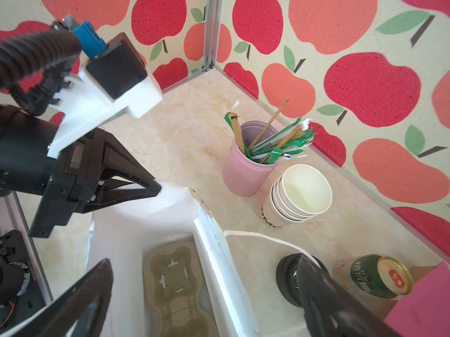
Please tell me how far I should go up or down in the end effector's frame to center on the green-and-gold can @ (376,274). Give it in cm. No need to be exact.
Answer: down 21 cm
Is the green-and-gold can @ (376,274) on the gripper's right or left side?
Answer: right
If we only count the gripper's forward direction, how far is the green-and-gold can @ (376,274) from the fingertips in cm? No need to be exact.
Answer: about 14 cm
